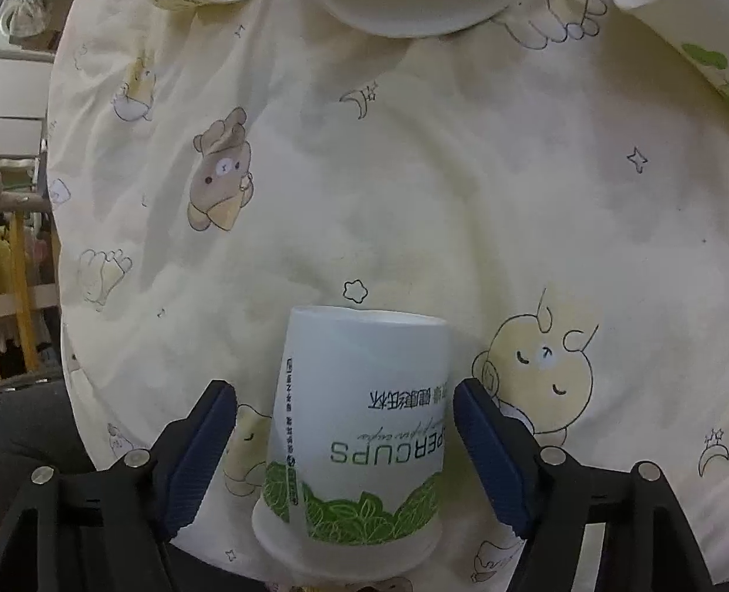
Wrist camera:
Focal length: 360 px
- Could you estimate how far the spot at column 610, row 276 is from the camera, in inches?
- The camera is 4.2 in from the spot at column 610, row 276.
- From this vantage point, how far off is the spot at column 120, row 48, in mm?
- It's about 188 mm away.
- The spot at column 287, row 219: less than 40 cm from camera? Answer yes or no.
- Yes.
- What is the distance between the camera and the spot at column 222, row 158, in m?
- Approximately 0.174 m.
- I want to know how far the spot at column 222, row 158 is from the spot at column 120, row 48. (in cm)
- Looks like 17.2 cm.
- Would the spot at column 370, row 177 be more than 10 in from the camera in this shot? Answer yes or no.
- No.
